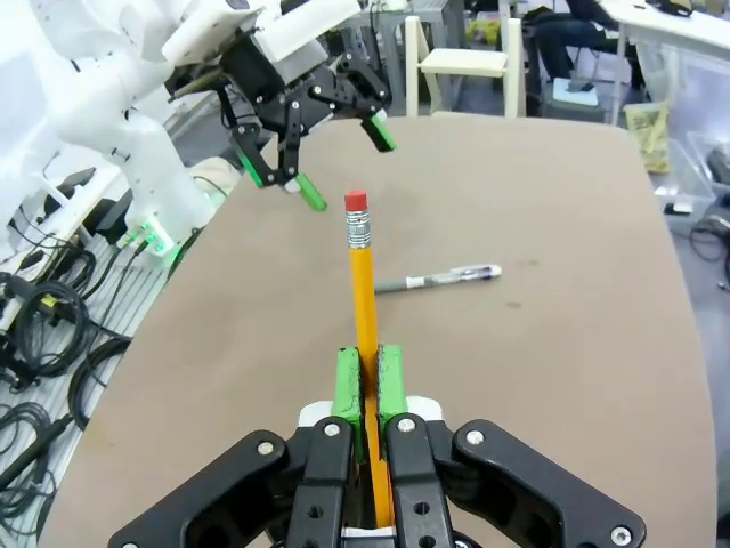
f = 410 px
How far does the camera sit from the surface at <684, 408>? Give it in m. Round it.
0.25 m

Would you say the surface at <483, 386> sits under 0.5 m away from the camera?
yes

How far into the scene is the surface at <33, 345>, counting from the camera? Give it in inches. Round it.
25 in

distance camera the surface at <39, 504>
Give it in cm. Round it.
43 cm

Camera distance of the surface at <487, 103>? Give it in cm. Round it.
222 cm

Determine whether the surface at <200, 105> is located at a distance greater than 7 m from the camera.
no

